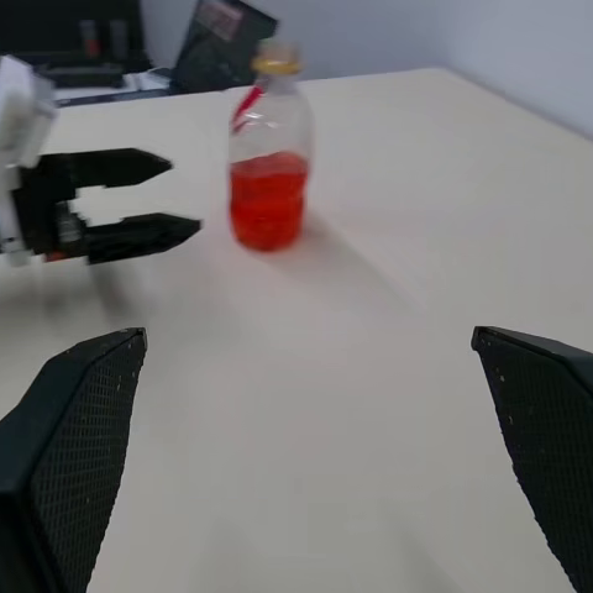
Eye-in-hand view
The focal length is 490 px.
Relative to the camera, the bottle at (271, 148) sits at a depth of 35.8 centimeters.
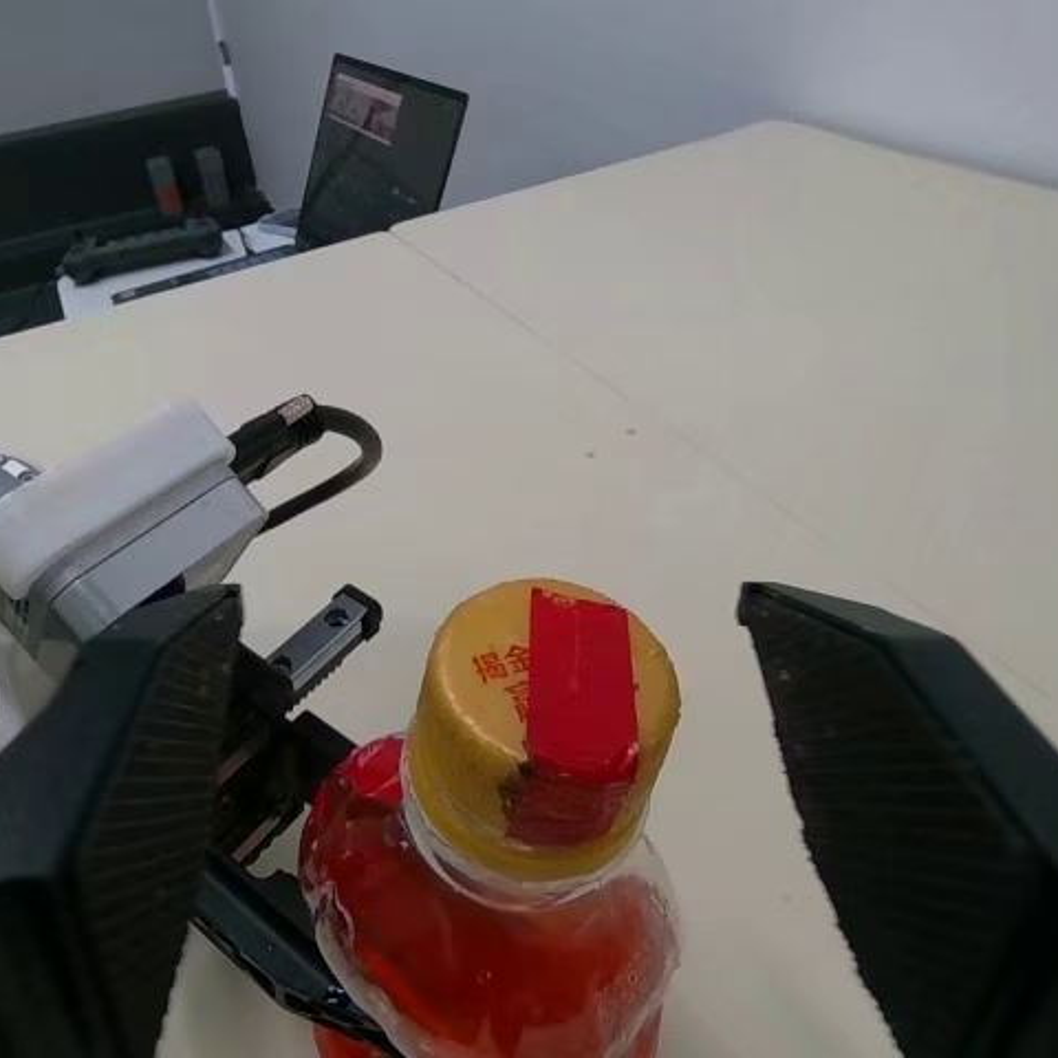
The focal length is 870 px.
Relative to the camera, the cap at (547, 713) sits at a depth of 9.7 centimeters.
